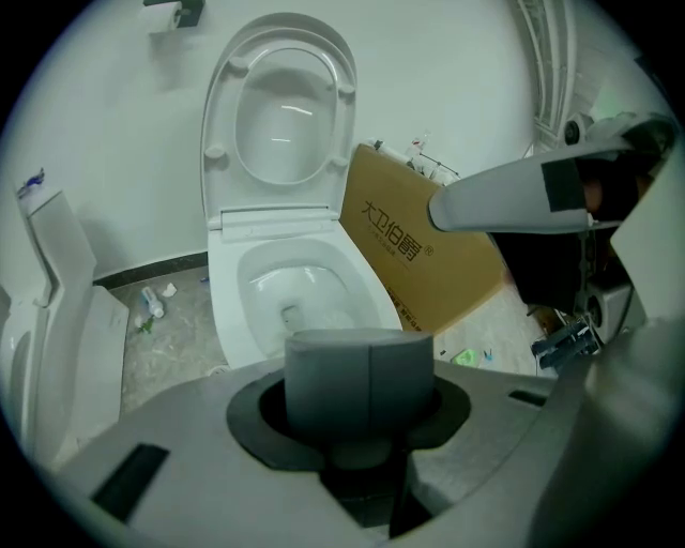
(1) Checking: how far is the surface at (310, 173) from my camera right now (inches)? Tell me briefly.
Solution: The surface at (310, 173) has a depth from the camera of 16.2 in.
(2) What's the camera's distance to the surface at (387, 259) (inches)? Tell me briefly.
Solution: Measured from the camera, the surface at (387, 259) is 26.2 in away.
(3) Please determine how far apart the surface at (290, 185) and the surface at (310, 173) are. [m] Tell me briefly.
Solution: The distance of the surface at (290, 185) from the surface at (310, 173) is about 0.083 m.
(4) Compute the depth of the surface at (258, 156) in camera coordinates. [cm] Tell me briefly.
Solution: The camera sees the surface at (258, 156) at a depth of 32.0 cm.
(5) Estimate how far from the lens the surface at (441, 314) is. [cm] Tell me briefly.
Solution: The distance between the lens and the surface at (441, 314) is 51.1 cm.
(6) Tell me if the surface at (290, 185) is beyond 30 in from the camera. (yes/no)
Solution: No
